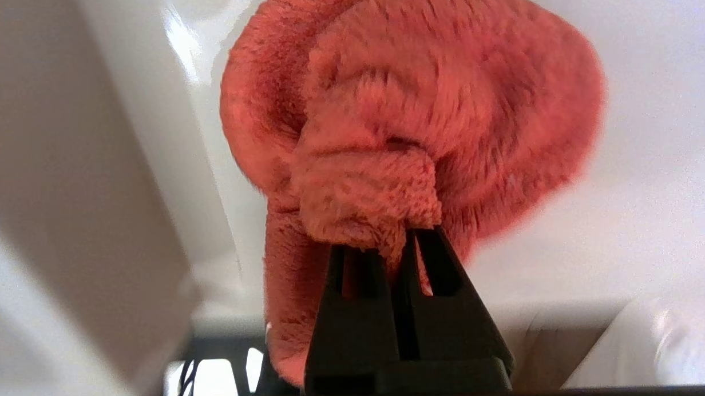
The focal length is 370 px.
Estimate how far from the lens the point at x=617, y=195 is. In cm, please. 16.0 cm
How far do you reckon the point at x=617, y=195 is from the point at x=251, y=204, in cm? 16.1 cm
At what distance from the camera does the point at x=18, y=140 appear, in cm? 9.9 cm
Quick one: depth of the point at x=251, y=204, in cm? 16.1 cm
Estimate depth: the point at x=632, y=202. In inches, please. 6.4 in
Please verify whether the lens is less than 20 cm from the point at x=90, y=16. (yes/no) yes
